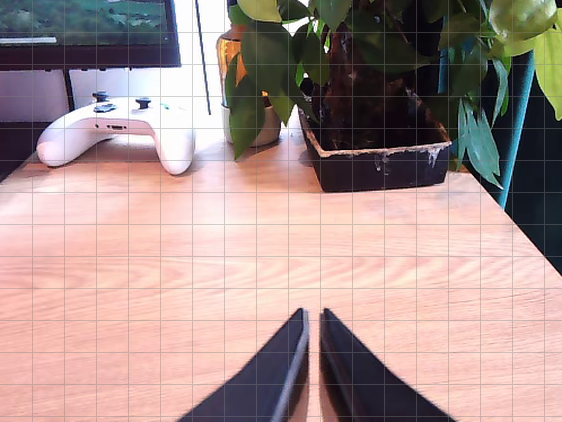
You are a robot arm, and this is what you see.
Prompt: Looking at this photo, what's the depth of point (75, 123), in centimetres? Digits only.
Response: 52.4

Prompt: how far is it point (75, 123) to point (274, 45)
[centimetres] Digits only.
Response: 22.1

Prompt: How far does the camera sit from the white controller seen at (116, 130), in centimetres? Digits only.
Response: 52.3

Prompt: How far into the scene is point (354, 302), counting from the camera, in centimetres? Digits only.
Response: 33.9

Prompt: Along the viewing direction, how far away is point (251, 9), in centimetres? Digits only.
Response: 42.0

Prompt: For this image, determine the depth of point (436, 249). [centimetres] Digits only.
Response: 38.6

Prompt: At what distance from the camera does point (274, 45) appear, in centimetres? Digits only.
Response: 44.7

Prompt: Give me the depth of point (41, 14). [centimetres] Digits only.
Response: 41.8

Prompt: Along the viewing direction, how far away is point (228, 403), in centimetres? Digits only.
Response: 8.5

